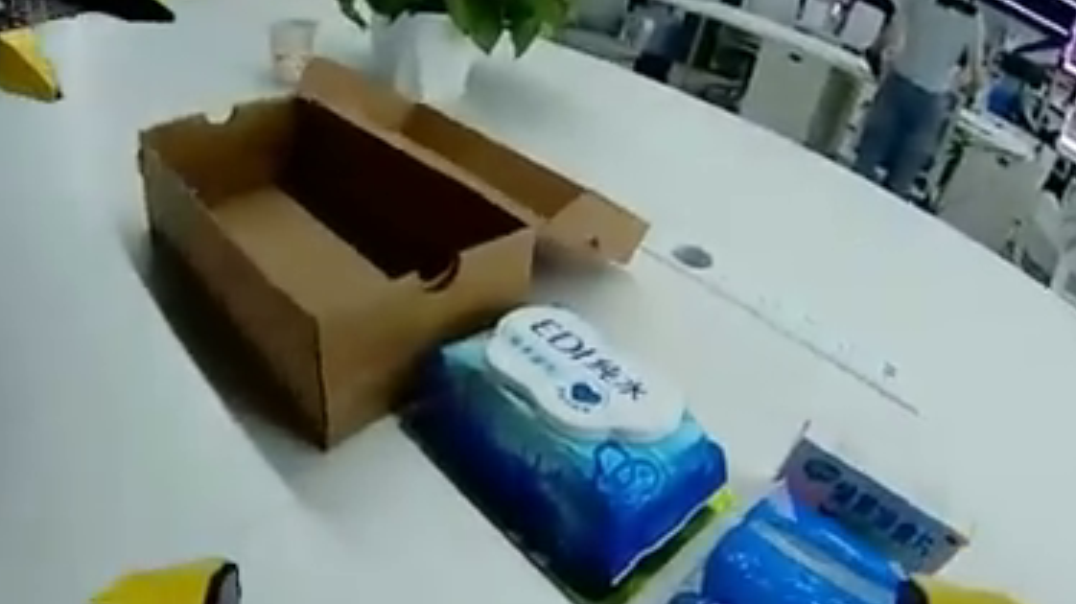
1. If this photo were flipped top-to-bottom, on which side would the box at (346, 243) appear, left or right?
left
2. In a per-half count of items, which half's total, right or left, does the box at (346, 243) add to?
left
